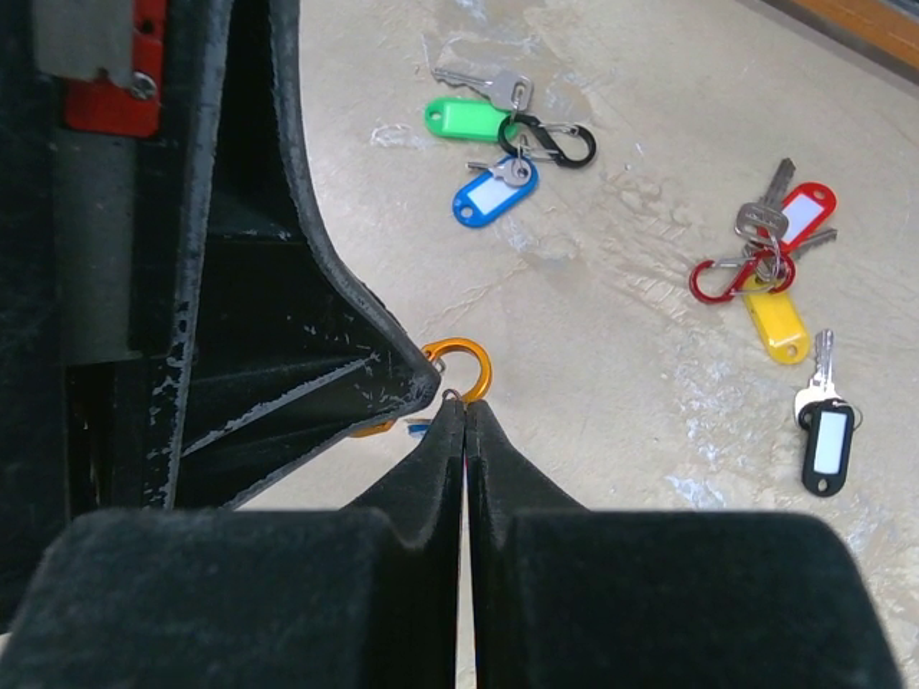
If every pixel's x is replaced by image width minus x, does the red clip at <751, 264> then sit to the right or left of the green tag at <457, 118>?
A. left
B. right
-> A. left
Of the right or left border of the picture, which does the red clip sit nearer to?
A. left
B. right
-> B. right
